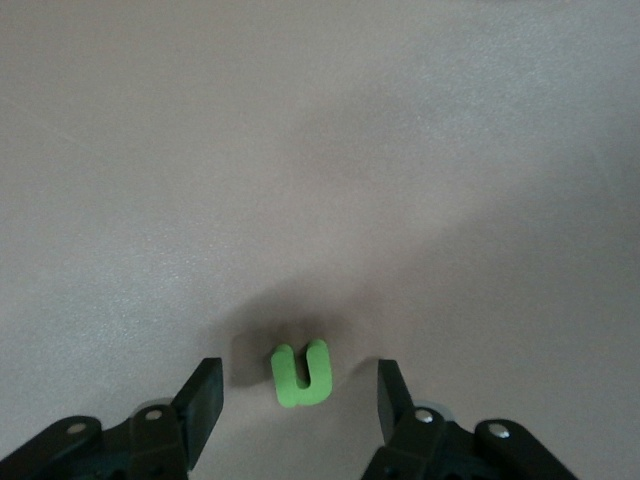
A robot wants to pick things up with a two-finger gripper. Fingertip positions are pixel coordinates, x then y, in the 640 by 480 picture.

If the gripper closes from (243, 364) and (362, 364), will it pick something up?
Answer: Yes

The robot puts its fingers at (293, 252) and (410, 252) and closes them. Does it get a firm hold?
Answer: No

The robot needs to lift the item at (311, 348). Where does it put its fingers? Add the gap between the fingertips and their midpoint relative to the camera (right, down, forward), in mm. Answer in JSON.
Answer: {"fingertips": [[250, 371], [356, 364]], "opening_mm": 44, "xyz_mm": [-8, 51, 159]}

